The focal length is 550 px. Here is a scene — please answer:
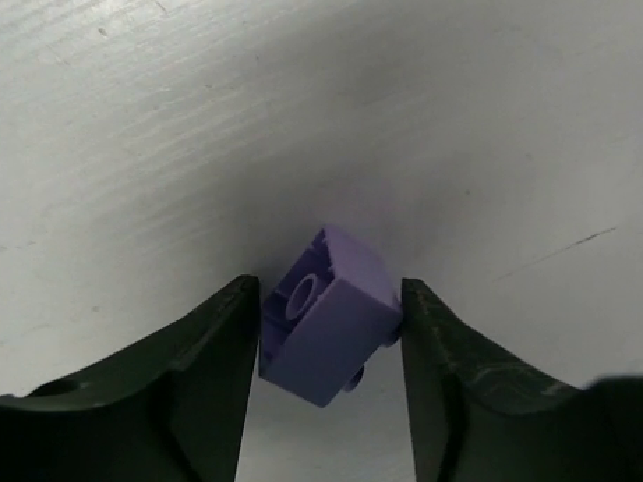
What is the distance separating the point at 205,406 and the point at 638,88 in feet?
0.432

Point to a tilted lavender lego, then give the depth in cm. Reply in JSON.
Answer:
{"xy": [331, 341], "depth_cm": 13.2}

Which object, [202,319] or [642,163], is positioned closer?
[202,319]

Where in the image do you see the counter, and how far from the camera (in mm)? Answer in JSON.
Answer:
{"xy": [540, 98], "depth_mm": 138}

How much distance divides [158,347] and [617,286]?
5.42 inches

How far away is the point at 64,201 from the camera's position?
0.452ft

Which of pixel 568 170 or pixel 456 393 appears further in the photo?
pixel 568 170

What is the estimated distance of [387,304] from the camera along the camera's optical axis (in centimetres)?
12.9

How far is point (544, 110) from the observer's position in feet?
0.457

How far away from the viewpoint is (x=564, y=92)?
0.452ft

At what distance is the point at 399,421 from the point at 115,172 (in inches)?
4.53

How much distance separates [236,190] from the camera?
141 millimetres

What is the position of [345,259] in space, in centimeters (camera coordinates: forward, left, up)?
(13.4, -0.6, -0.5)

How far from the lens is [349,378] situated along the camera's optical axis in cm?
13.7

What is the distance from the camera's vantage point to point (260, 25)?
12.5 cm

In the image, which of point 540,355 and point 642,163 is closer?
point 642,163

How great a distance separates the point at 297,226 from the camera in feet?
0.479

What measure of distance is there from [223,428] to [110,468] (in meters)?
0.053

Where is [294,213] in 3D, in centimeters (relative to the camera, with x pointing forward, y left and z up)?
(14.5, 0.7, 0.7)
